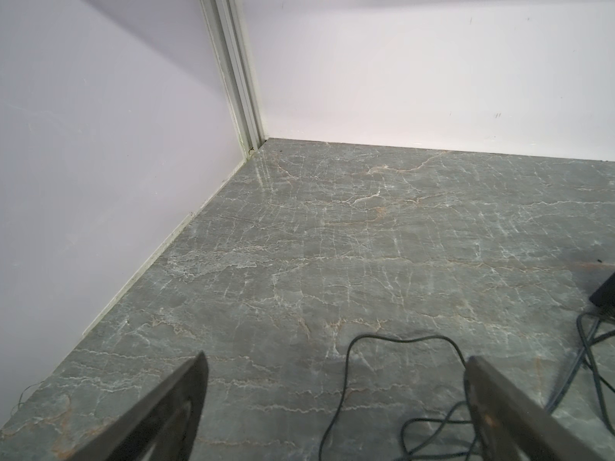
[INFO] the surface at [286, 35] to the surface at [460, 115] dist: 28 centimeters
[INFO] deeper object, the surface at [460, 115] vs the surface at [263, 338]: the surface at [460, 115]
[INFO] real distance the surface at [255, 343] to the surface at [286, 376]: 4 centimeters
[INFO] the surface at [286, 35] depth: 38 centimeters
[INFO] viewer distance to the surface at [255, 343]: 21 centimeters
